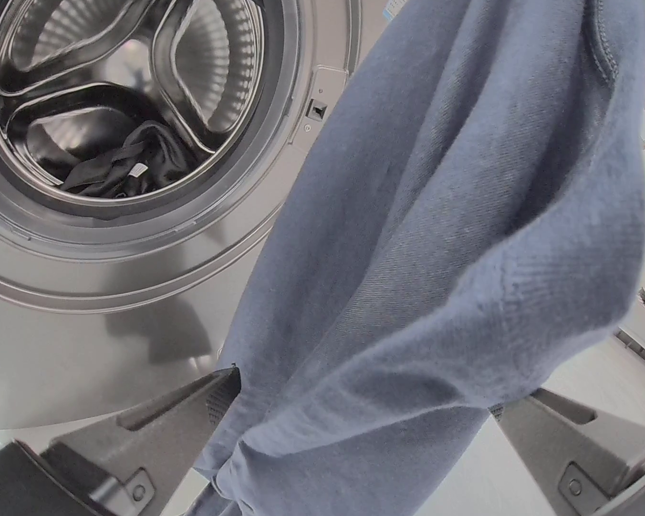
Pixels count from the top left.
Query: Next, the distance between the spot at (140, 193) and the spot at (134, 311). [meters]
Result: roughly 0.136 m
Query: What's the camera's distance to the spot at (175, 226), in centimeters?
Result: roughly 22.5 cm
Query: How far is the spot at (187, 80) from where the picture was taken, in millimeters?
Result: roughly 355 mm
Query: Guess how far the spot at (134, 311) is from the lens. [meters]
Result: roughly 0.238 m
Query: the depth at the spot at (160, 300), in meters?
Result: roughly 0.253 m
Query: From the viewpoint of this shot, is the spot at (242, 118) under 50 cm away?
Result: yep
